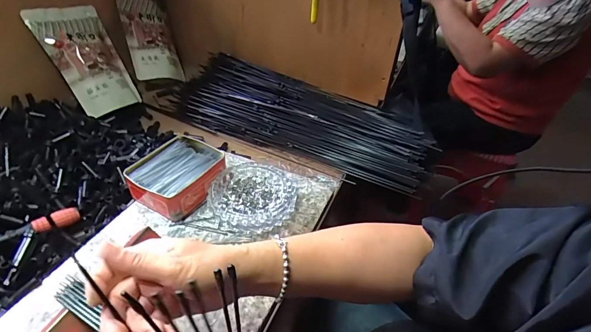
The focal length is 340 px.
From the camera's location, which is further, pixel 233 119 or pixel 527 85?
pixel 527 85

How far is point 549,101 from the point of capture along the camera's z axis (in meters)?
1.07

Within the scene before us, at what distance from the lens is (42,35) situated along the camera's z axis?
62.0cm

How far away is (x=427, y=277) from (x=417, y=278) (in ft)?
0.04

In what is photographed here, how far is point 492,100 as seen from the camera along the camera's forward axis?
1104 mm

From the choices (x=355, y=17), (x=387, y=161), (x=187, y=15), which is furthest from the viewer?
(x=187, y=15)

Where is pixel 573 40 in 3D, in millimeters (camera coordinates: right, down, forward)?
(758, -342, 931)

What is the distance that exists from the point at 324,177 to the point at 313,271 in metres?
0.30

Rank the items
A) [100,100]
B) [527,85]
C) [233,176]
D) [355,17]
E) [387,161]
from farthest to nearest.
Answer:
[527,85] → [355,17] → [100,100] → [387,161] → [233,176]

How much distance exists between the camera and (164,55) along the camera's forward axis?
0.82 m

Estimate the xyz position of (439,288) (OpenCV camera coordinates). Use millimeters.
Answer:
(129, 110, 305)

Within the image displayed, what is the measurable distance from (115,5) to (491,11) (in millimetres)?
1260

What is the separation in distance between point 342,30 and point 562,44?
62.5 centimetres

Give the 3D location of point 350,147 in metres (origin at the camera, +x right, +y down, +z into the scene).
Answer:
(0.102, -0.035, 0.636)

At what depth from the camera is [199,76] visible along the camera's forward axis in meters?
0.86

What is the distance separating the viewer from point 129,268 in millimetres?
255

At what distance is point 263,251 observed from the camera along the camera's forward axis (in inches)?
11.98

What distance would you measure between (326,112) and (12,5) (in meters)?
0.61

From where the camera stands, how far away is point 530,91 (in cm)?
106.2

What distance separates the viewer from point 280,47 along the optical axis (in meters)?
0.93

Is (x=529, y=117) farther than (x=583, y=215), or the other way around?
(x=529, y=117)

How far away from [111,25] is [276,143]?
46.2 centimetres

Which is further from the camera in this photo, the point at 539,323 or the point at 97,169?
the point at 97,169
